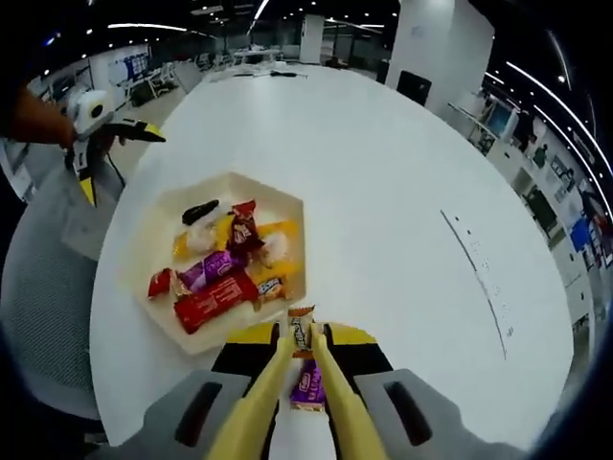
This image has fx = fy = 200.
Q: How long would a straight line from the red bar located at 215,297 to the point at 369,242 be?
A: 18.9 cm.
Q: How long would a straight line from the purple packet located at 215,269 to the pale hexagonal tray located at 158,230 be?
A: 11.1 cm.
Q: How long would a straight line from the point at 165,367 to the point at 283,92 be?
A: 82.2 cm.
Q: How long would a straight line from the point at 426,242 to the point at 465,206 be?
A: 19.1 cm.
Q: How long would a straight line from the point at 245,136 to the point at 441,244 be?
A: 42.1 cm.
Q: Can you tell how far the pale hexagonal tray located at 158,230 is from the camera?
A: 21.3 cm.
